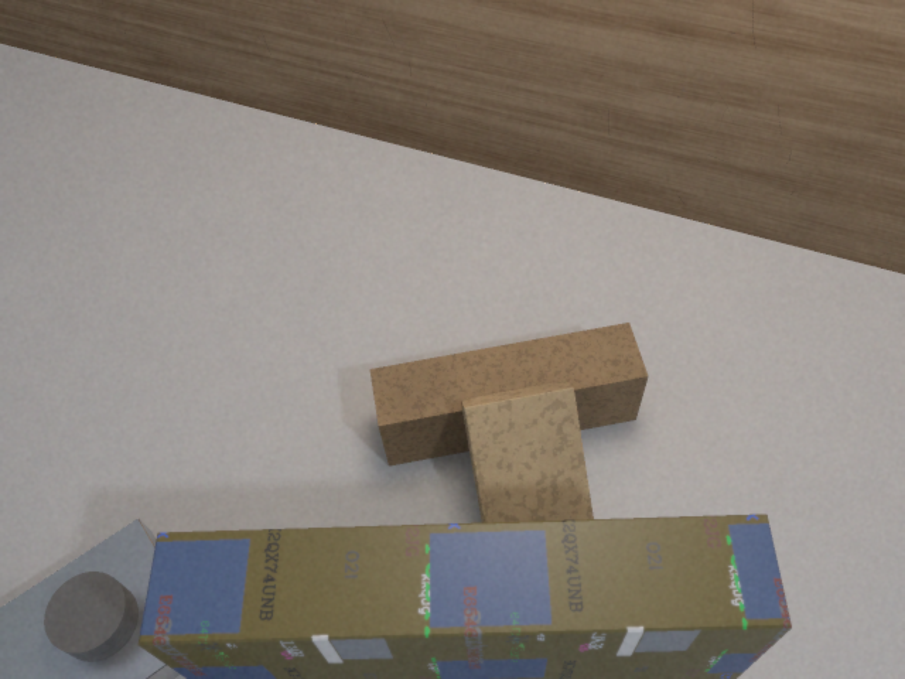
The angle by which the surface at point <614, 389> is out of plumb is 1 degree.
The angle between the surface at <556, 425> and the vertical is 50 degrees.
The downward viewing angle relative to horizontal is 57 degrees.
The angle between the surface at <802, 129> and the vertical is 0 degrees.
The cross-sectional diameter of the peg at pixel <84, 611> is 4 centimetres.
